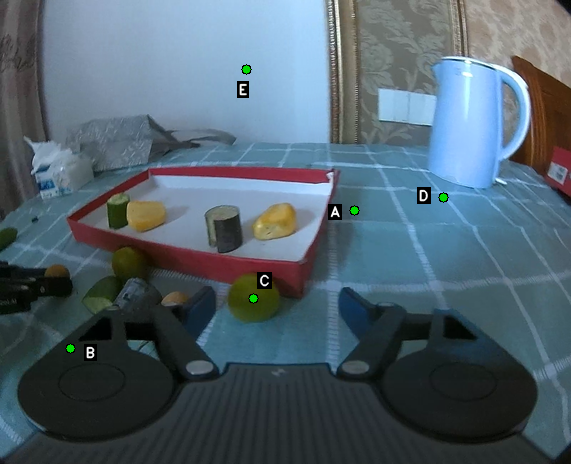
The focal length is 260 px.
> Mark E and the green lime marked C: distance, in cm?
~74.9 cm
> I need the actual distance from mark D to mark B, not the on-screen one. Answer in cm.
~43.7 cm
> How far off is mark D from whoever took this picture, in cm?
~34.9 cm
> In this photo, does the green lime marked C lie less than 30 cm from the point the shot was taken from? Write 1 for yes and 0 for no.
1
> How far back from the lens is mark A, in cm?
~32.2 cm
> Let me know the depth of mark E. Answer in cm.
~70.2 cm
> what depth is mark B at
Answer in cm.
~5.1 cm
